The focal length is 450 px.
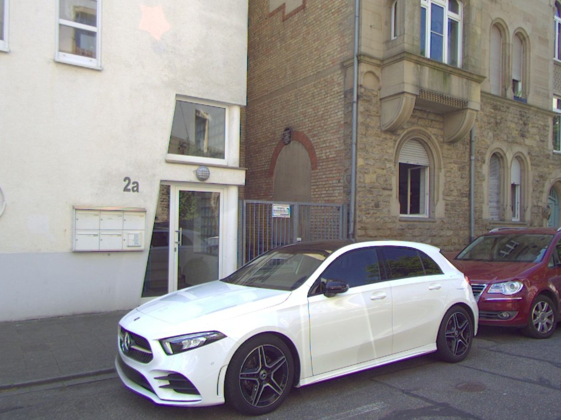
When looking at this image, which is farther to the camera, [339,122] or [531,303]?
[339,122]

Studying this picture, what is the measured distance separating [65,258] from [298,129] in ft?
24.3

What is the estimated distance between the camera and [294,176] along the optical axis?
12.8m

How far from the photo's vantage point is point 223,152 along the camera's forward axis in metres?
8.91

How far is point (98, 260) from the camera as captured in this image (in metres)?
7.44

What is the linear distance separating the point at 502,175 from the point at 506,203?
882 mm

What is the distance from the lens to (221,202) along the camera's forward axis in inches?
350

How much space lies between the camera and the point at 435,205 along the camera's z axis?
40.8ft

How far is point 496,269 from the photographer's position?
6.51 meters

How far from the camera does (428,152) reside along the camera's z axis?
40.9 feet

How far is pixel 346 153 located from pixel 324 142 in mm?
965

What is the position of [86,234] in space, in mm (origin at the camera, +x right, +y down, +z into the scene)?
(-3156, 389, 7229)

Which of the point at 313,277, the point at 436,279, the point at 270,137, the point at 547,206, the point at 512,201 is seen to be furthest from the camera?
the point at 547,206

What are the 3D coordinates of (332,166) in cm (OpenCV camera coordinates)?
(131, -106, 1144)

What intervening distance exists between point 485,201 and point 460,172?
172 centimetres

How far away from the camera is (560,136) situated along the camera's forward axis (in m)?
16.8

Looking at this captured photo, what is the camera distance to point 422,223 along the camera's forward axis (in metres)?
12.1

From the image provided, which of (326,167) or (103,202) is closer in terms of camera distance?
(103,202)

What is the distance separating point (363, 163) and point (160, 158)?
5.09 metres

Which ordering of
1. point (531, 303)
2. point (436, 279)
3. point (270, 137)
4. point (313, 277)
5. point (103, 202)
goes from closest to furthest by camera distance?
point (313, 277) < point (436, 279) < point (531, 303) < point (103, 202) < point (270, 137)

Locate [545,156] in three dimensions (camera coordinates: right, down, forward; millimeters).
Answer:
(9208, -1802, 15794)

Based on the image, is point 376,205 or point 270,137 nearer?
point 376,205

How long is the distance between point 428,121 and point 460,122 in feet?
2.63
